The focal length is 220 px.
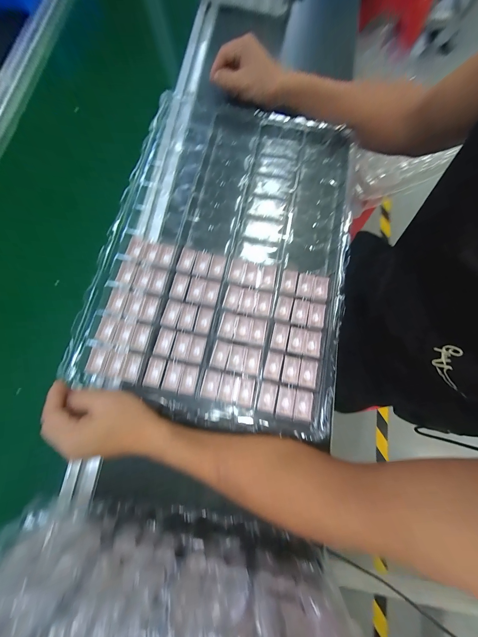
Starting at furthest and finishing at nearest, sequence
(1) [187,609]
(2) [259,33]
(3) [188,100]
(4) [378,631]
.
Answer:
1. (4) [378,631]
2. (2) [259,33]
3. (3) [188,100]
4. (1) [187,609]

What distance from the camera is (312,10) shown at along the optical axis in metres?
0.533

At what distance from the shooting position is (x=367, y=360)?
1.235 feet

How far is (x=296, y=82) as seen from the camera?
0.347 meters

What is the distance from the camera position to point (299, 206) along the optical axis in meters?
0.365

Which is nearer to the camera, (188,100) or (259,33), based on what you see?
(188,100)

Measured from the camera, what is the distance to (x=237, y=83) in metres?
0.379

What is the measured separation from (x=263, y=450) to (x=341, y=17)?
1.079 metres

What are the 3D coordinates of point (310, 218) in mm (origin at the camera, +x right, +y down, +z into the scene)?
(116, -162, 358)

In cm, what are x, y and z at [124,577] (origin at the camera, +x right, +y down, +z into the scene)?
(-10.7, 24.3, 20.6)

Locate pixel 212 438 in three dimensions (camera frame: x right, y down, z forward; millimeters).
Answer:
(-33, 147, 270)

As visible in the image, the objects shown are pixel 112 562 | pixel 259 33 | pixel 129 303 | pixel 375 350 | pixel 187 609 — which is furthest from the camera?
pixel 259 33

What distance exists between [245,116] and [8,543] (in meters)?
0.642

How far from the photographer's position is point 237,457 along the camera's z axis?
0.827 feet

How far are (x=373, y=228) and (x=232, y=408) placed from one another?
1271 millimetres

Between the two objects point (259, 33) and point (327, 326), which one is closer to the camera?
point (327, 326)

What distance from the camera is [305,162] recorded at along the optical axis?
0.380 meters

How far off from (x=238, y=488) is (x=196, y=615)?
0.092m

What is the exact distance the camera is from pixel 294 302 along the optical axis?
322 mm

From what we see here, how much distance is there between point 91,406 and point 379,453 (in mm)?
1167

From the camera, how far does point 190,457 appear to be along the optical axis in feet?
0.810

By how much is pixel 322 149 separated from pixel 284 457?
0.482m

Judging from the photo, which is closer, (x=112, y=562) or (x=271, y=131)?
(x=112, y=562)
